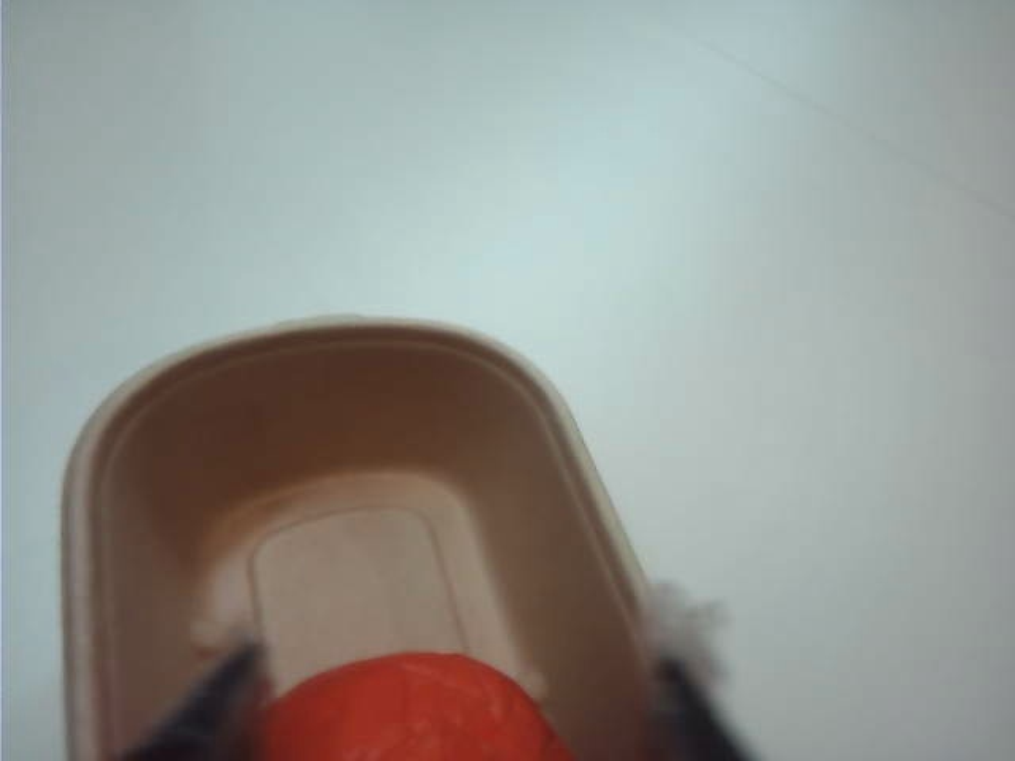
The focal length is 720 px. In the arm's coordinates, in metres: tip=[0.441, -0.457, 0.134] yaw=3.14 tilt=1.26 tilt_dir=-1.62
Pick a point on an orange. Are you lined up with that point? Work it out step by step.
Orange: at (405, 715)
Where the gripper would land if lowered vertically: (435, 730)
Gap right in the picture ≈ -0.004 m
Gap up in the picture ≈ 0.002 m
Picture right, in the arm's axes = (cos(yaw), sin(yaw)) = (cos(3.14), sin(3.14)) = (-1.000, 0.002)
Picture up, in the arm's axes = (-sin(yaw), cos(yaw)) = (-0.002, -1.000)
Move = gap right × picture right + gap up × picture up = -0.004 × (-1.000, 0.002) + 0.002 × (-0.002, -1.000) = (0.004, -0.002) m
New position = tip + move = (0.441, -0.457) + (0.004, -0.002) = (0.445, -0.459) m
Distance to move = √(0.004² + (-0.002)²) = 0.004 m
Lined up (within 0.02 m)? 0.004 < 0.02, so yes
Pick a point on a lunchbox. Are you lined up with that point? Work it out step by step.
Lunchbox: at (335, 336)
Where the gripper would land if lowered vertically: (435, 730)
Gap right in the picture ≈ -0.034 m
Gap up in the picture ≈ 0.100 m
Picture right, in the arm's axes = (cos(yaw), sin(yaw)) = (cos(3.14), sin(3.14)) = (-1.000, 0.002)
Picture up, in the arm's axes = (-sin(yaw), cos(yaw)) = (-0.002, -1.000)
Move = gap right × picture right + gap up × picture up = -0.034 × (-1.000, 0.002) + 0.100 × (-0.002, -1.000) = (0.034, -0.100) m
New position = tip + move = (0.441, -0.457) + (0.034, -0.100) = (0.475, -0.557) m
Distance to move = √(0.034² + (-0.100)²) = 0.106 m
Lined up (within 0.02 m)? 0.106 ≥ 0.02, so no
